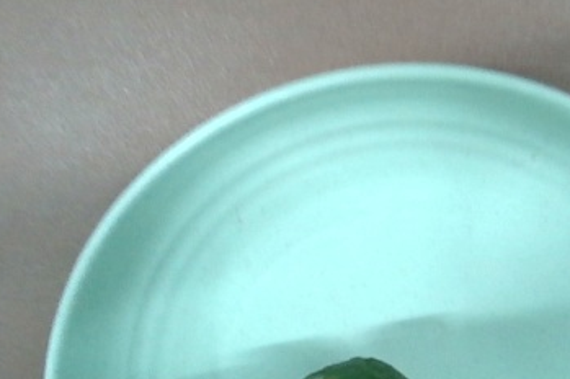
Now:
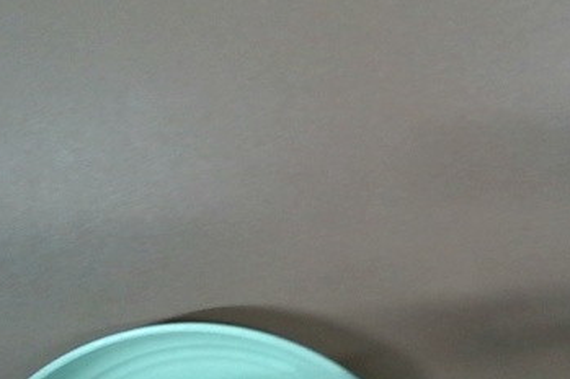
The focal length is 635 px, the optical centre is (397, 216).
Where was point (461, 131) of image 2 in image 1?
out of view
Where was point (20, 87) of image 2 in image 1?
out of view
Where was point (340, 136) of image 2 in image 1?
out of view
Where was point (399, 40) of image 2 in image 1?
out of view
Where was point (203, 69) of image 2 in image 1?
out of view
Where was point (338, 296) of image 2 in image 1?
out of view
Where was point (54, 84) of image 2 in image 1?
out of view
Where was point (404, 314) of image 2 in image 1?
out of view
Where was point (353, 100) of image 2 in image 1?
out of view
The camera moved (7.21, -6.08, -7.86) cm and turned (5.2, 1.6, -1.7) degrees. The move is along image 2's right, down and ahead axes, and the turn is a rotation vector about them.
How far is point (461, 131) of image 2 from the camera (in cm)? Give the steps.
Match in image 1: out of view, so can't triangulate
Depth ~ 25.1 cm
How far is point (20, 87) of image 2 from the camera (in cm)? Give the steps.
Match in image 1: out of view, so can't triangulate
Depth ~ 24.9 cm
